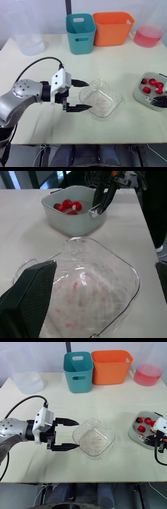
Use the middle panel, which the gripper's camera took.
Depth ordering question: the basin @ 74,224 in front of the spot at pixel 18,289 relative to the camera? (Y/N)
N
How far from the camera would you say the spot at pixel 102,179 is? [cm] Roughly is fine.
32
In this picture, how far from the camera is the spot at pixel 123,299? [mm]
254
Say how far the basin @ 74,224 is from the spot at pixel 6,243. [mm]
189
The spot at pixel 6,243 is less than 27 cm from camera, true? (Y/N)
N
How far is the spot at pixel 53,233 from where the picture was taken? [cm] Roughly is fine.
41
